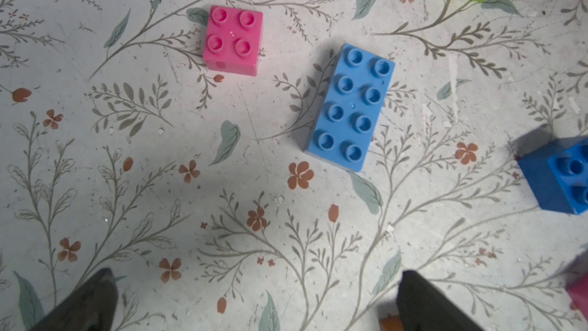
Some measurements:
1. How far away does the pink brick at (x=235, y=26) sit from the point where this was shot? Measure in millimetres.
About 164 mm
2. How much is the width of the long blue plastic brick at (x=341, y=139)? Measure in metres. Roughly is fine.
About 0.03 m
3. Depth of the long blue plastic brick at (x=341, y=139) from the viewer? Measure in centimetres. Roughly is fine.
About 16 cm
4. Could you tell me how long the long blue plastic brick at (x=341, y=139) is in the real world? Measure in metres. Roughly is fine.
About 0.06 m
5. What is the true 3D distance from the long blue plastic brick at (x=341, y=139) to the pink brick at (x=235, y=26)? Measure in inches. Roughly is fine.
About 3 in
